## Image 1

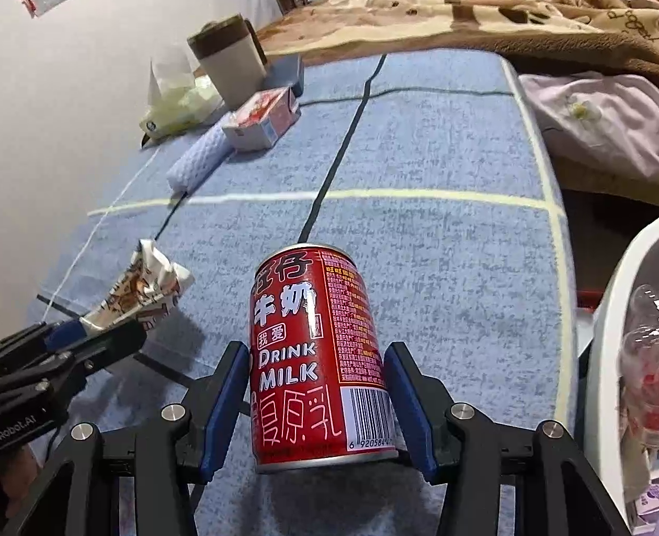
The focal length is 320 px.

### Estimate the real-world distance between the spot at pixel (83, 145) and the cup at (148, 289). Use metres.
1.358 meters

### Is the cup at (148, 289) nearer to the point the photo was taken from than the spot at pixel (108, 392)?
yes

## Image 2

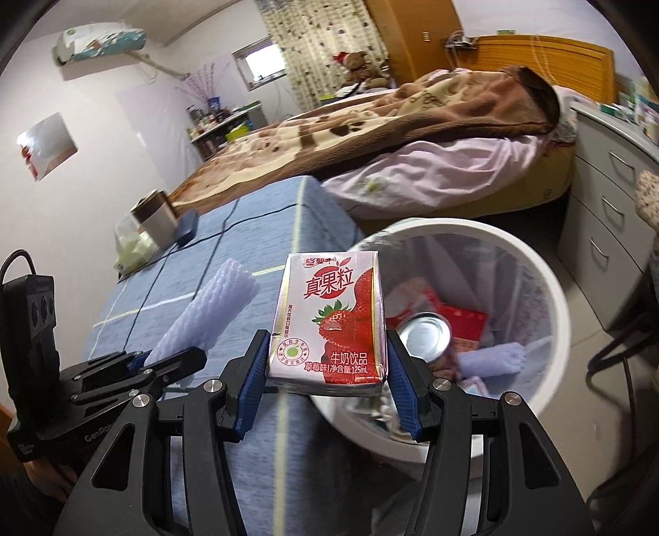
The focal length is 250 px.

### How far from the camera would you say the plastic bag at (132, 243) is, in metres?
0.513 meters

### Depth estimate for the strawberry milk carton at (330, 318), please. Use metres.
0.116 meters

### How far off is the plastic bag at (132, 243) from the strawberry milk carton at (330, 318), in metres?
0.638 meters

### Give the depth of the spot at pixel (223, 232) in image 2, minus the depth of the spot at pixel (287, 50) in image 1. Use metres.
-0.232 meters

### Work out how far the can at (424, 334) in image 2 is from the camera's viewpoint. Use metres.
0.196 meters

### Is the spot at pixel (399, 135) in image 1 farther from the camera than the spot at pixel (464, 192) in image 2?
no

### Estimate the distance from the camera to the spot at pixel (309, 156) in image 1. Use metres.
0.271 meters

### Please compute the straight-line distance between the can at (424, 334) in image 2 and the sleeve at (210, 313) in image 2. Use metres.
0.169 meters

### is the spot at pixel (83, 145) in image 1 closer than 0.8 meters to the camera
no

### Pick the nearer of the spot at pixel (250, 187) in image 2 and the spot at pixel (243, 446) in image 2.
the spot at pixel (243, 446) in image 2

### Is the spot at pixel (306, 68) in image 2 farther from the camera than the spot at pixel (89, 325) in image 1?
yes

